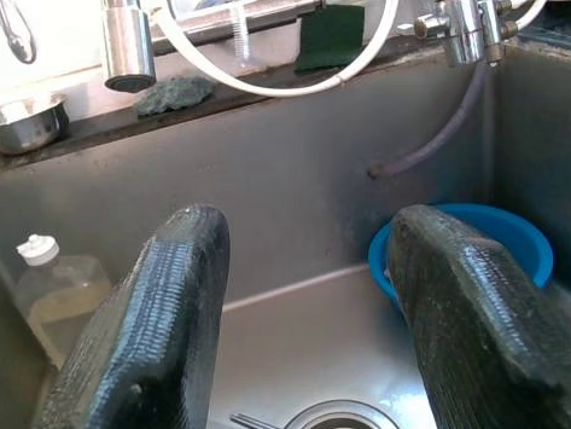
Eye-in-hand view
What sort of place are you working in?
Inside a sink
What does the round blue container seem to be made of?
Plastic
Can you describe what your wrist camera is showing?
My two dark gripper fingers reach into a metal sink that holds a clear bottle with a white cap and a blue basin, with a hose and taps above.
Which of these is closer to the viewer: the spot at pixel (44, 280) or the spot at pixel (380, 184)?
That would be the spot at pixel (44, 280).
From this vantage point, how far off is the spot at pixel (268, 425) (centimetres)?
Depth: 43.1 centimetres.
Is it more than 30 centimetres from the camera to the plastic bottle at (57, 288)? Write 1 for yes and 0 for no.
1
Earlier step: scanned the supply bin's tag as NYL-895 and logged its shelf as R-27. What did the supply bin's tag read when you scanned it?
NYL-895
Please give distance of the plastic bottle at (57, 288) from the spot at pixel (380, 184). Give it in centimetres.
Straight line: 32.9 centimetres.
